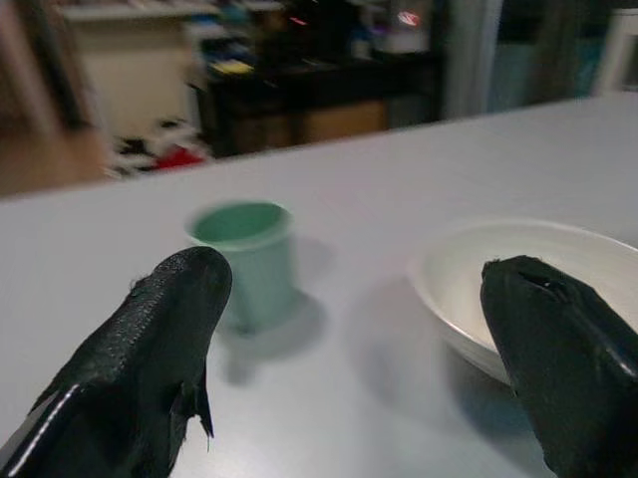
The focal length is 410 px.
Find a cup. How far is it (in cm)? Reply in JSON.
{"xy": [253, 304], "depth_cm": 31.3}
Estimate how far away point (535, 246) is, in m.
0.324
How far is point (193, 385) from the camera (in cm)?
7.7
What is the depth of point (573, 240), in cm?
31.2
